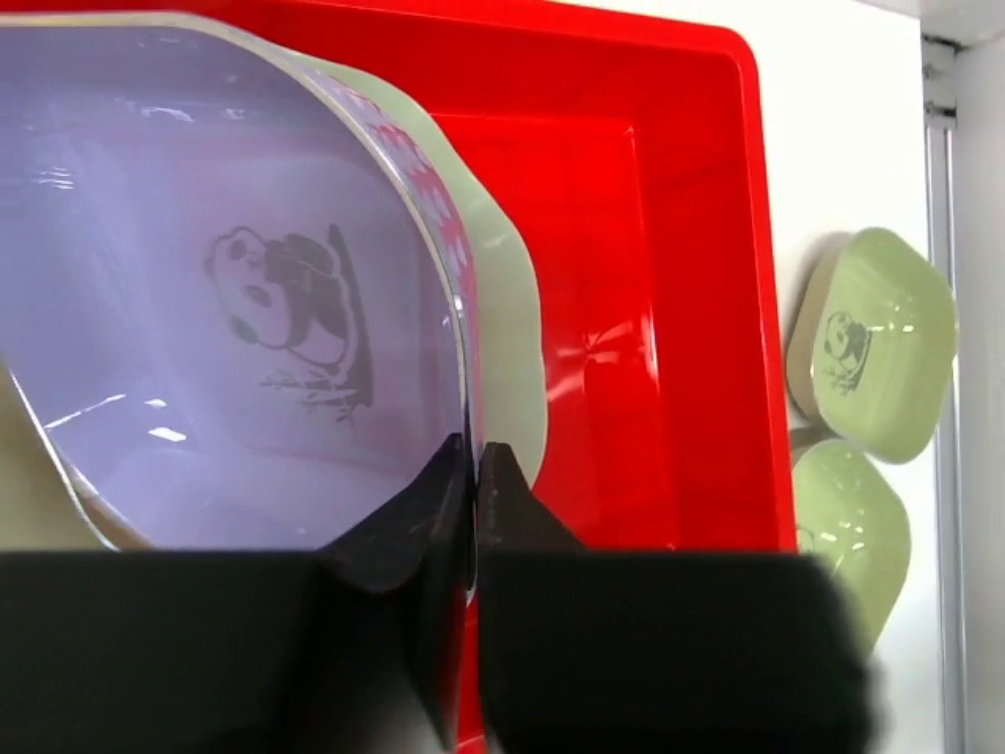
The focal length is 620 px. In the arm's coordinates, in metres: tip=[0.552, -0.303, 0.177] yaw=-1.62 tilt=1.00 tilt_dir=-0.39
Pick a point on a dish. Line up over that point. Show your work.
Dish: pixel (873, 336)
Spot straight below the gripper: (340, 427)
Offset right in the picture ~ 0.385 m
Offset up in the picture ~ 0.064 m
Picture right, in the arm's axes = (cos(yaw), sin(yaw)) = (cos(-1.62), sin(-1.62)) = (-0.049, -0.999)
Picture up, in the arm's axes = (-sin(yaw), cos(yaw)) = (0.999, -0.049)
Move = offset right * picture right + offset up * picture up = 0.385 * (-0.049, -0.999) + 0.064 * (0.999, -0.049) = (0.045, -0.388) m
New position = tip + move = (0.552, -0.303) + (0.045, -0.388) = (0.597, -0.691) m
Distance to move = sqrt(0.045**2 + (-0.388)**2) = 0.391 m
Lined up before moving (within 0.02 m)? 0.391 >= 0.02, so no
